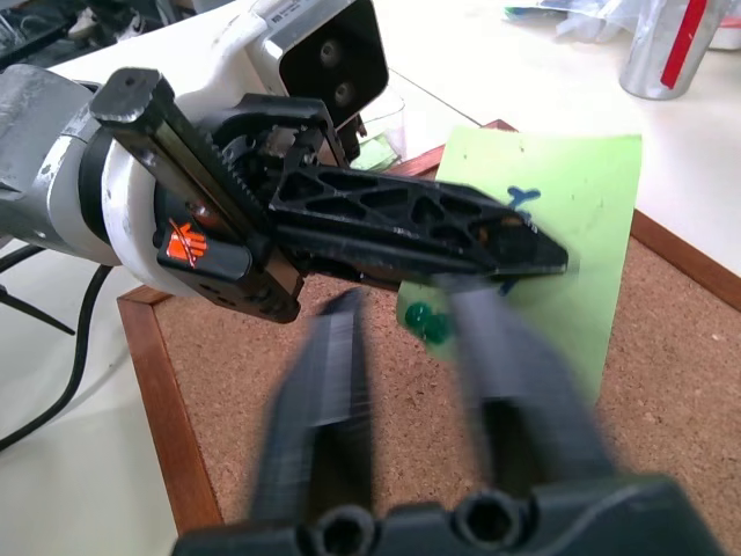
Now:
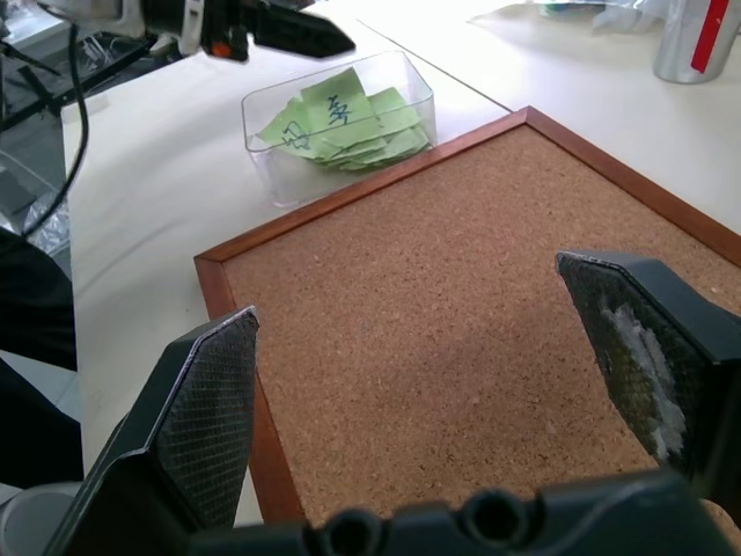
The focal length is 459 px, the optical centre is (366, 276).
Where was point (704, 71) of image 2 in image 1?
[673, 87]
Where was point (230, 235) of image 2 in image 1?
hidden
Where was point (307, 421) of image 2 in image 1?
hidden
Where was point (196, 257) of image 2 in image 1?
[119, 298]
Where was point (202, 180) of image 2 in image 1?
hidden
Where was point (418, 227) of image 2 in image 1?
hidden
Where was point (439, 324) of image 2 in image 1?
[420, 383]
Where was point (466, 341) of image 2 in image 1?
[453, 404]
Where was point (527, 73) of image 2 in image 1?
[492, 81]
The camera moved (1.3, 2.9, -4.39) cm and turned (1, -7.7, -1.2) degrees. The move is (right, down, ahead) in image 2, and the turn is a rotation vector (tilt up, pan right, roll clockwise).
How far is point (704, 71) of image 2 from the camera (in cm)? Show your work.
In image 1: (673, 87)
Lens distortion: small
Without the rotation = (673, 87) rotated by (-1, 7.7, 1.2) degrees = (773, 84)
Disparity in x = 773 − 704 = 69 px
Pixels from centre = 773 − 366 = 407 px
Depth = (focal length × move right − pixels from centre × move ahead) / disparity = (459 × 1.3 − 407 × (-4.39)) / 69 = (596.7 − (-1786.73)) / 69 = 2383.43 / 69 = 34.5 cm
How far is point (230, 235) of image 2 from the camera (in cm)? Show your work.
In image 1: hidden, so can't triangulate
Depth by eye ≈ 33.2 cm
